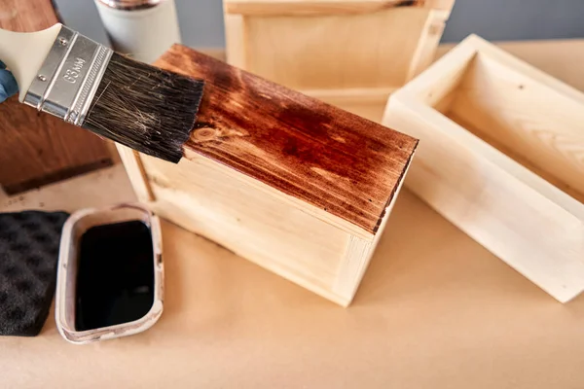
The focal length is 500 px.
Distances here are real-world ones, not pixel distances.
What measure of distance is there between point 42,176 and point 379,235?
1.41 feet

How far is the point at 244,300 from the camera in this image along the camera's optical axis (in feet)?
1.90

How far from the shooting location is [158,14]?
1.88ft

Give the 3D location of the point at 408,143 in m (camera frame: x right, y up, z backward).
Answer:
(0.11, 0.05, -0.49)

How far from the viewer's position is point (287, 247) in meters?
0.54

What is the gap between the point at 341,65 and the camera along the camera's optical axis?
68cm

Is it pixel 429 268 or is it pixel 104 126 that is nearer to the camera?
pixel 104 126

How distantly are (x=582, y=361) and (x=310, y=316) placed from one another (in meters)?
0.30

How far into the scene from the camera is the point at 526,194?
0.51 metres

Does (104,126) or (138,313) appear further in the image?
(138,313)

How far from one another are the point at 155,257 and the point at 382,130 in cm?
28

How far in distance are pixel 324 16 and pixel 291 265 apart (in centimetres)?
30

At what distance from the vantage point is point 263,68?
2.23 feet

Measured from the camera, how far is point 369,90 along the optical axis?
72cm

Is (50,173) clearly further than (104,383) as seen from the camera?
Yes

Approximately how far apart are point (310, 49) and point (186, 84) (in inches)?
8.4

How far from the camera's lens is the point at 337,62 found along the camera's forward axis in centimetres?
68

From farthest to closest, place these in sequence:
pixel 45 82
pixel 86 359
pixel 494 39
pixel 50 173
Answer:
pixel 494 39, pixel 50 173, pixel 86 359, pixel 45 82

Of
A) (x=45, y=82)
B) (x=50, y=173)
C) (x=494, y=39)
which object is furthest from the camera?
(x=494, y=39)

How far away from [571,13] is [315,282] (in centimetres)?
63

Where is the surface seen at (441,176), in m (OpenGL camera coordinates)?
(0.18, 0.02, -0.60)

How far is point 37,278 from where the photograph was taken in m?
0.56

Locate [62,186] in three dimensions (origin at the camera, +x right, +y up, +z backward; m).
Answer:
(-0.30, 0.01, -0.66)
